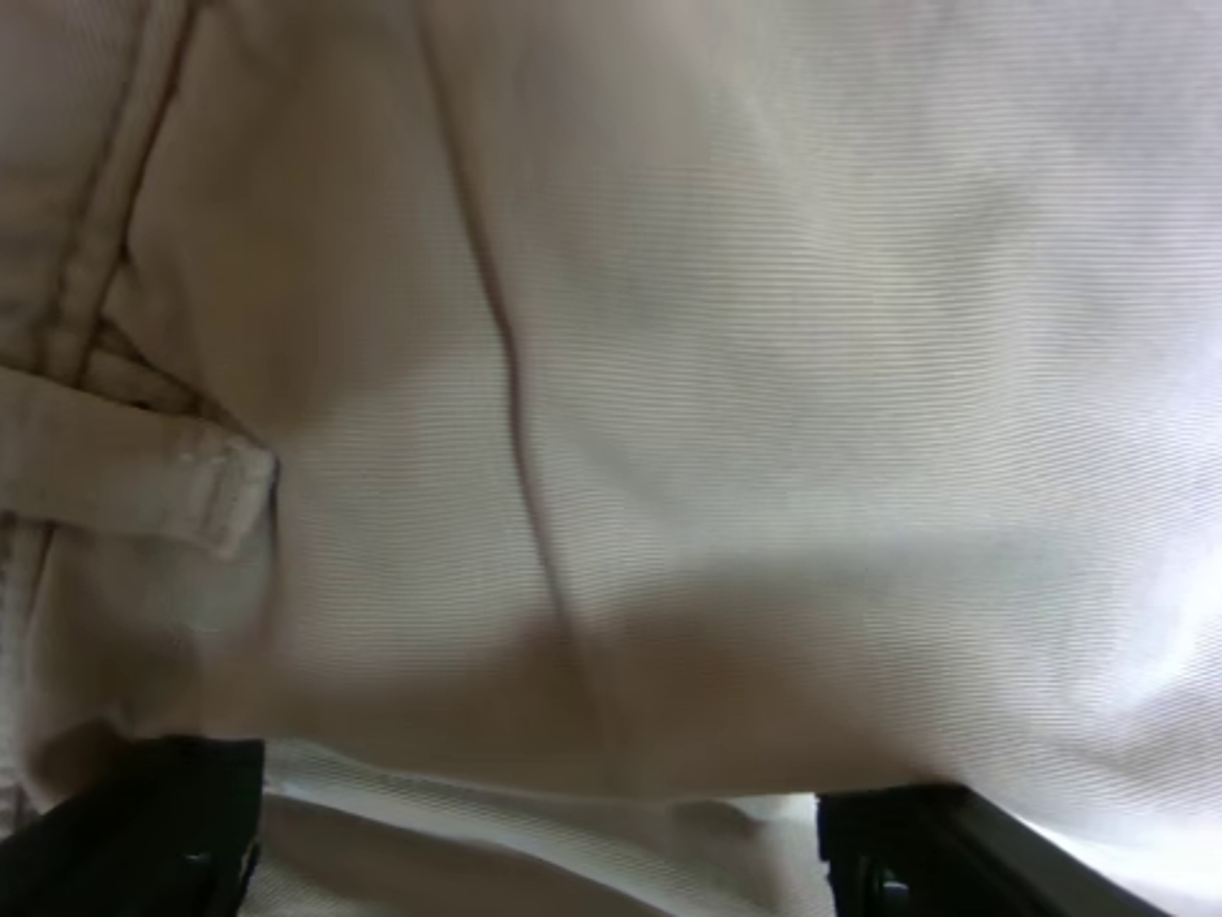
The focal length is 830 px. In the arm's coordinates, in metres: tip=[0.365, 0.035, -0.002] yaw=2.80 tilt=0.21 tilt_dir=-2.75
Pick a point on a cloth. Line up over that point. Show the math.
Cloth: pixel (765, 332)
Where the gripper would land: (536, 753)
Offset right in the picture ~ 0.020 m
Offset up in the picture ~ 0.049 m
Picture right, in the arm's axes = (cos(yaw), sin(yaw)) = (cos(2.80), sin(2.80)) = (-0.942, 0.335)
Picture up, in the arm's axes = (-sin(yaw), cos(yaw)) = (-0.335, -0.942)
Move = offset right * picture right + offset up * picture up = 0.020 * (-0.942, 0.335) + 0.049 * (-0.335, -0.942) = (-0.035, -0.039) m
Goal = tip + move = (0.365, 0.035) + (-0.035, -0.039) = (0.330, -0.004) m
Length of the move = sqrt((-0.035)**2 + (-0.039)**2) = 0.052 m
Lined up to begin with (within 0.02 m)? 0.052 >= 0.02, so no
